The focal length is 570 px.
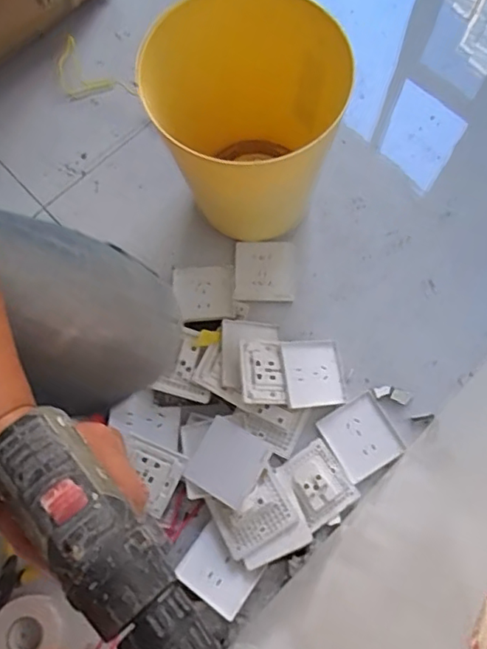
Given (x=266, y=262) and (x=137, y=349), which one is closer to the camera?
(x=137, y=349)

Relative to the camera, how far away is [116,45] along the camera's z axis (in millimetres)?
918

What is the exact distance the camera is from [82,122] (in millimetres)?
875

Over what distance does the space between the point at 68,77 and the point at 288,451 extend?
0.659m

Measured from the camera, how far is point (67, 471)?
1.043 ft

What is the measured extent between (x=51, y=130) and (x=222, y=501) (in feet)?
1.960

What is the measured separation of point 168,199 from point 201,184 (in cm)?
5.5

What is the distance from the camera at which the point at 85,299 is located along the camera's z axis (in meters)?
0.462

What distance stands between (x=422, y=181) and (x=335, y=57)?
317 millimetres

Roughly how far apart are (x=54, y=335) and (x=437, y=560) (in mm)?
506

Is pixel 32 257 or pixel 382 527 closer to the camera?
pixel 32 257

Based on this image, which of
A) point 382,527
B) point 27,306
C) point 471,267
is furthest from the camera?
point 471,267

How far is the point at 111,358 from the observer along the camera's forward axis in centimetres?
47.9

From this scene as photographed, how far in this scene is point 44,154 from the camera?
862 mm

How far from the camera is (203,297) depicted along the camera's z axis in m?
0.798

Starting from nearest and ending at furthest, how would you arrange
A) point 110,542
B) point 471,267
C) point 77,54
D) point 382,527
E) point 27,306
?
point 110,542 → point 27,306 → point 382,527 → point 471,267 → point 77,54

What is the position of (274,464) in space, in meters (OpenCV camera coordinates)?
(0.040, 0.178, 0.748)

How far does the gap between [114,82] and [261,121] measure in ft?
0.857

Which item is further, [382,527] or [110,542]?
[382,527]

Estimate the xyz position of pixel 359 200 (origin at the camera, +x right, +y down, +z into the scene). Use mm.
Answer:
(173, -183, 831)

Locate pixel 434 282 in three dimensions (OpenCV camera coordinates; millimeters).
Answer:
(273, -61, 802)

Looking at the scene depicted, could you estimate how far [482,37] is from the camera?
978 millimetres

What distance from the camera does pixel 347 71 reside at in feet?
2.013
